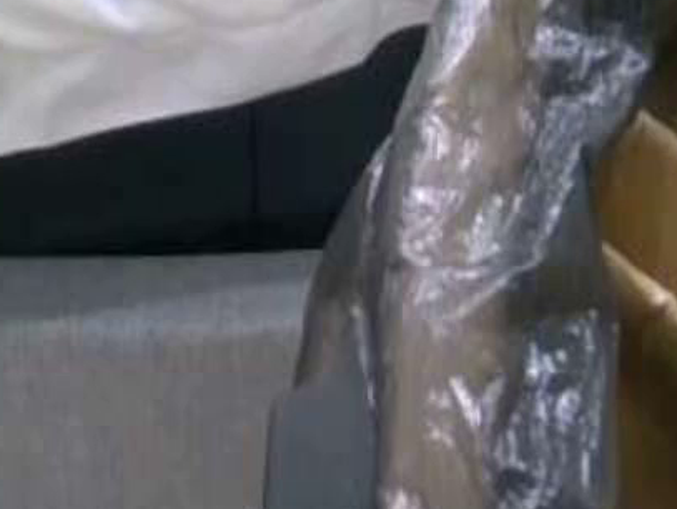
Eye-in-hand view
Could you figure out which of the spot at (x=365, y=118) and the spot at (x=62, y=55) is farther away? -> Farther: the spot at (x=365, y=118)
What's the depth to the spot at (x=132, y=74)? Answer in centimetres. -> It's roughly 34.0 cm from the lens.
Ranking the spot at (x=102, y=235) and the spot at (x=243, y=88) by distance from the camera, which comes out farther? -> The spot at (x=102, y=235) is deeper.
